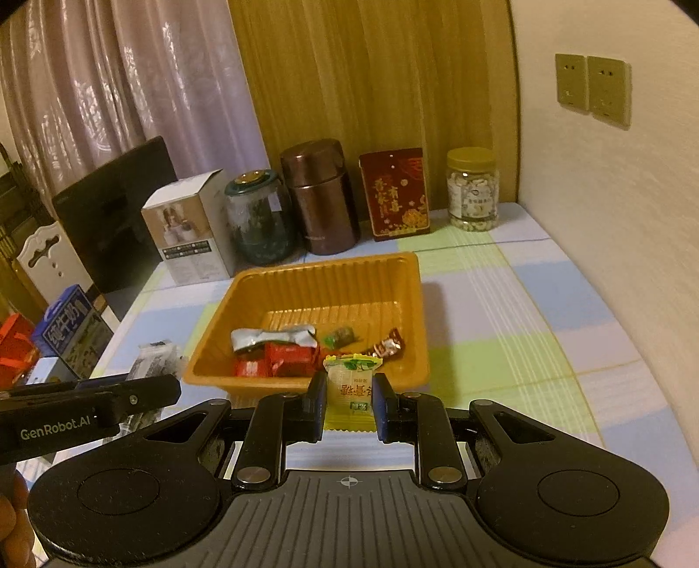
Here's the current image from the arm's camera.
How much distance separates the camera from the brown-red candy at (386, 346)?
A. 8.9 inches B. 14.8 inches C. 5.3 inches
B
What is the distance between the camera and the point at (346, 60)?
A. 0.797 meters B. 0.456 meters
B
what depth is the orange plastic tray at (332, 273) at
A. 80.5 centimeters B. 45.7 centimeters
B
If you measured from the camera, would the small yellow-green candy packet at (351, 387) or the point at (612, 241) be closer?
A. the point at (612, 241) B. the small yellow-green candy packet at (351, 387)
B
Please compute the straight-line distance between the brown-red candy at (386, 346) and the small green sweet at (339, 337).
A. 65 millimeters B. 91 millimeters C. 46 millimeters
A
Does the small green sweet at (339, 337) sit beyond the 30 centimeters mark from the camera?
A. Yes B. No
A
